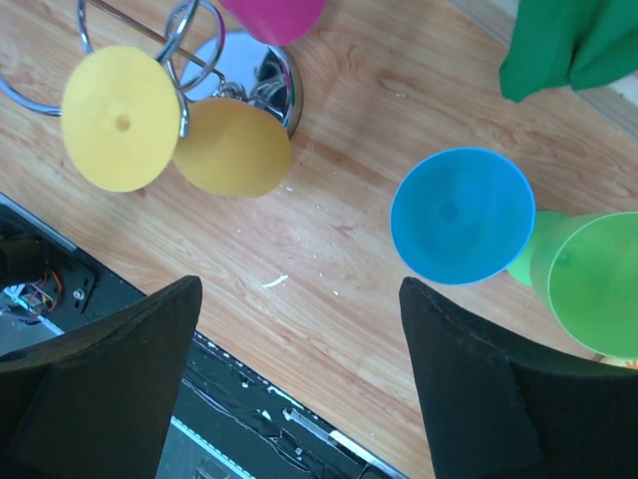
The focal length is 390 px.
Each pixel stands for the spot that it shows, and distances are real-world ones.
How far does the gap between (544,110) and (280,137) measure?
248 mm

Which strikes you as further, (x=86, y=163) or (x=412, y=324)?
(x=86, y=163)

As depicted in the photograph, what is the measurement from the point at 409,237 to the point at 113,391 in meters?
0.21

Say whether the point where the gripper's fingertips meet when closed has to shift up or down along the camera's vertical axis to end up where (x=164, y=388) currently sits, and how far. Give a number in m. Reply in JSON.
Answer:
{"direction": "down", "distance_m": 0.026}

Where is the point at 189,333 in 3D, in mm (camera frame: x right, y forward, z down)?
(-46, 140, 35)

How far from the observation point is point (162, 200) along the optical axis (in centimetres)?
47.9

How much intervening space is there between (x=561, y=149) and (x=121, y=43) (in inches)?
20.14

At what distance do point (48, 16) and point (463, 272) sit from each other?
60.0 centimetres

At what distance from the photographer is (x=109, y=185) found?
0.21m

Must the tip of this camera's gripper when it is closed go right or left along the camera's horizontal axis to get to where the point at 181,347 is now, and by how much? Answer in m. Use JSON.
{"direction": "left", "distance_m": 0.039}

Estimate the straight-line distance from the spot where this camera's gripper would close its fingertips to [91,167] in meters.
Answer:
0.14

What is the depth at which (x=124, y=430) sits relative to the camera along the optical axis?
91 mm

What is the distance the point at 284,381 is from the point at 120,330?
392 mm

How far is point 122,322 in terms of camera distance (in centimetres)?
9.8

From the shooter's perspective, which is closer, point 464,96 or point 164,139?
point 164,139

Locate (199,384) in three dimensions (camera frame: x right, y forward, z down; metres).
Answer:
(-0.147, 0.488, 0.187)

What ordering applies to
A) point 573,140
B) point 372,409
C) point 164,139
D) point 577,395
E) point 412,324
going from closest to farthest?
point 577,395
point 412,324
point 164,139
point 573,140
point 372,409

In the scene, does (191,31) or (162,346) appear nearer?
(162,346)

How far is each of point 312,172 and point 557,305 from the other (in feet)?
0.86

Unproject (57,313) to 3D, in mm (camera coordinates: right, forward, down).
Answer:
(-362, 537, 108)

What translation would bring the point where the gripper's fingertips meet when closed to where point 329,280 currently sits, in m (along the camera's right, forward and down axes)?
(0.021, 0.281, 0.029)

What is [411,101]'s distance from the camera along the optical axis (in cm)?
39.1

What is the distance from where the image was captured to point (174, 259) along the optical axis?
0.48 m

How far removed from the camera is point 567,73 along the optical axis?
0.910 feet

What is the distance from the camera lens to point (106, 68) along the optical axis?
0.658 feet

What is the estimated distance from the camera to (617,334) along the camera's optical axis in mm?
236

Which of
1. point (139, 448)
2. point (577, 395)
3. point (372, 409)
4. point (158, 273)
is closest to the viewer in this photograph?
point (577, 395)
